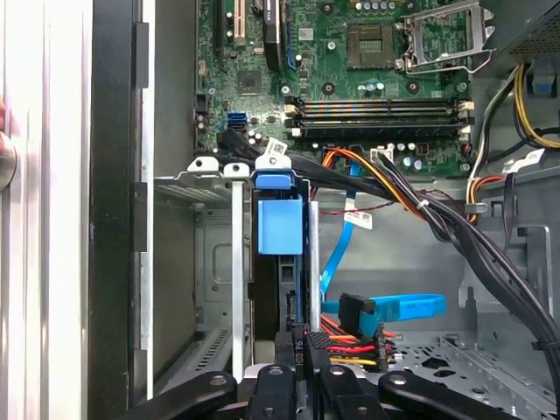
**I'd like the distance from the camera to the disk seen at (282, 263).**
approximately 0.170 metres

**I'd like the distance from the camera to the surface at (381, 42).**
approximately 0.310 metres

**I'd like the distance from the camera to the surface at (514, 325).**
approximately 0.251 metres

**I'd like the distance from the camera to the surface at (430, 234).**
approximately 0.320 metres

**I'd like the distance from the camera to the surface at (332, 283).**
approximately 0.321 metres

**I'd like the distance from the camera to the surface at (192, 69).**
approximately 0.308 metres

